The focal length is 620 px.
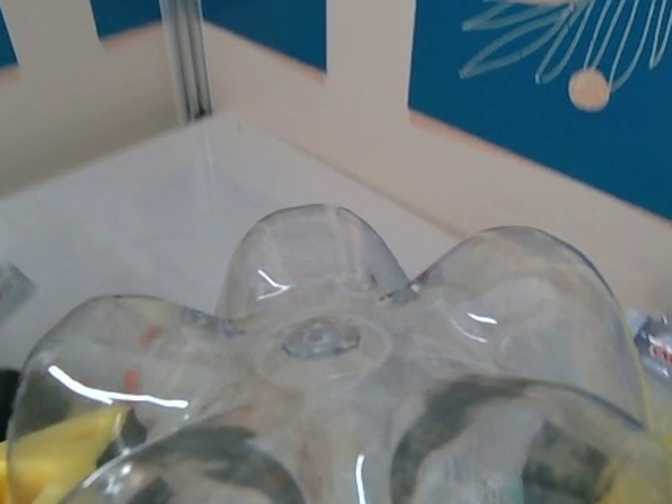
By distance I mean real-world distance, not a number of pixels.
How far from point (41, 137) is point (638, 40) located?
713 mm

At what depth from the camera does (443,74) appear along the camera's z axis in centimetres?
60.8

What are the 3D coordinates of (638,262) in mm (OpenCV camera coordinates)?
(274, 10, 554)

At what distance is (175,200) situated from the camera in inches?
29.45

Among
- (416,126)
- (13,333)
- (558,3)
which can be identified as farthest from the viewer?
(416,126)

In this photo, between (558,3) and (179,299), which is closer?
(558,3)

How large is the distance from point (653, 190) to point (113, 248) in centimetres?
53.9

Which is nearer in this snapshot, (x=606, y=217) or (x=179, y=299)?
(x=606, y=217)

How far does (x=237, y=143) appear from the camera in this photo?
2.787 feet

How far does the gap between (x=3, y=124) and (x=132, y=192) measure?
18.6 cm

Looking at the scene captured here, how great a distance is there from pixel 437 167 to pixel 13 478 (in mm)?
630

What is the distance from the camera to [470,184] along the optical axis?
2.138ft

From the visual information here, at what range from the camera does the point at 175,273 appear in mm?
648

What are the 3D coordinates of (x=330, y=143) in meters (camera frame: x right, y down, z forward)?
(-0.007, -0.139, 0.786)

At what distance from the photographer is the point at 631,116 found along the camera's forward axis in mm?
494

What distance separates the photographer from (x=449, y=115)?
62.7 cm

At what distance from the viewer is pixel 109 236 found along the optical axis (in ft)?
2.278

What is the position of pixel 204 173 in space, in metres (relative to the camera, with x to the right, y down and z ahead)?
(-0.168, -0.101, 0.791)

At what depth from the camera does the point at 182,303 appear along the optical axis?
24.22 inches

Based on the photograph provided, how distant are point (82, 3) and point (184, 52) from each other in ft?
0.525

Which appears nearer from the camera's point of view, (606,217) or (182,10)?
(606,217)

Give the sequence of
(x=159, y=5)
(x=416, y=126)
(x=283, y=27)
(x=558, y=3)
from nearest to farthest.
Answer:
(x=558, y=3) → (x=416, y=126) → (x=283, y=27) → (x=159, y=5)

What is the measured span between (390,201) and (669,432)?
0.542 meters
